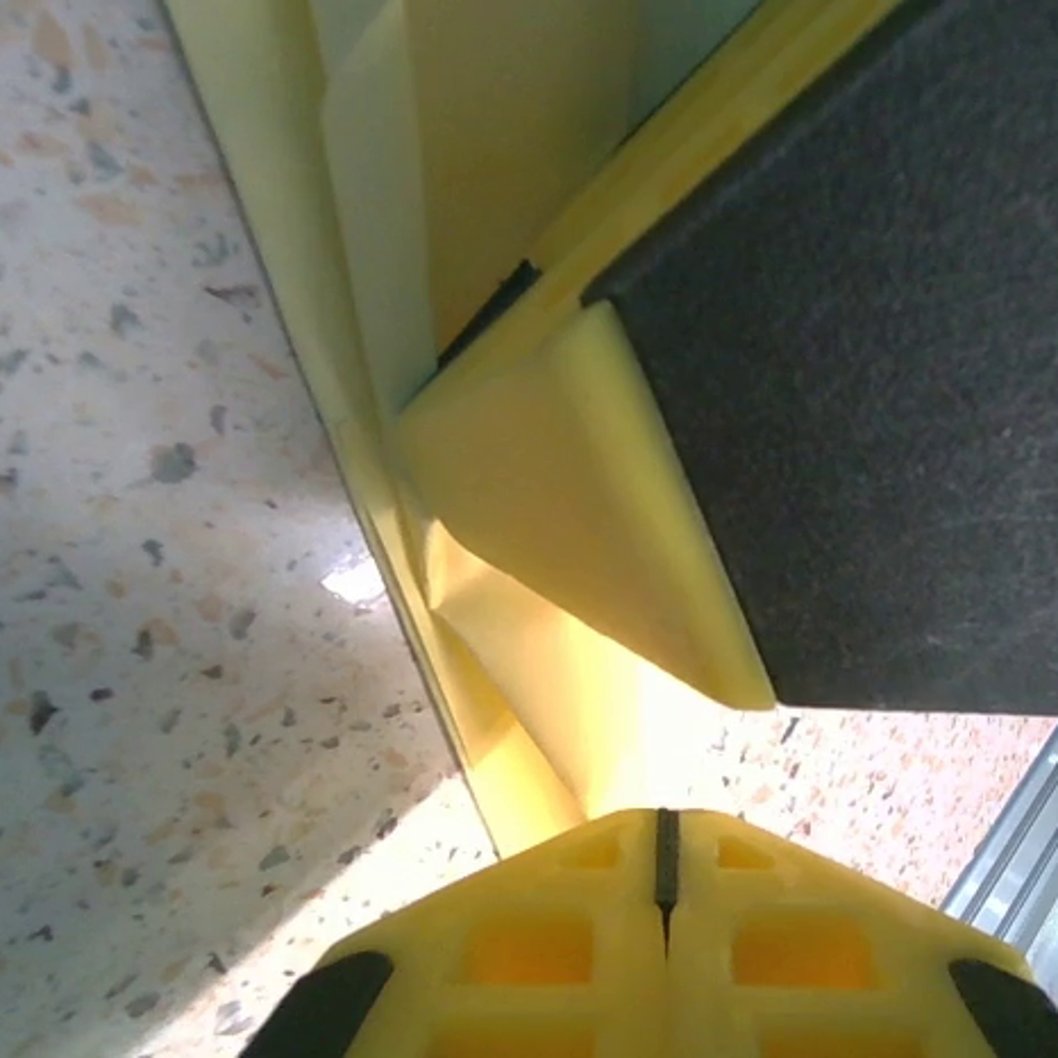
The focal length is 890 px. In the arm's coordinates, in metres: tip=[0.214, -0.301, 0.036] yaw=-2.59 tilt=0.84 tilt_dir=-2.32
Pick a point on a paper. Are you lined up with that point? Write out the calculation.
Paper: at (441, 150)
Where the gripper would land if lowered straight down: (513, 768)
Gap right in the picture ≈ -0.006 m
Gap up in the picture ≈ 0.072 m
Picture right, in the arm's axes = (cos(yaw), sin(yaw)) = (cos(-2.59), sin(-2.59)) = (-0.852, -0.524)
Picture up, in the arm's axes = (-sin(yaw), cos(yaw)) = (0.524, -0.852)
Move = gap right × picture right + gap up × picture up = -0.006 × (-0.852, -0.524) + 0.072 × (0.524, -0.852) = (0.043, -0.058) m
Goal = tip + move = (0.214, -0.301) + (0.043, -0.058) = (0.257, -0.359) m
Length of the move = √(0.043² + (-0.058)²) = 0.072 m
Lined up (within 0.02 m)? 0.072 ≥ 0.02, so no
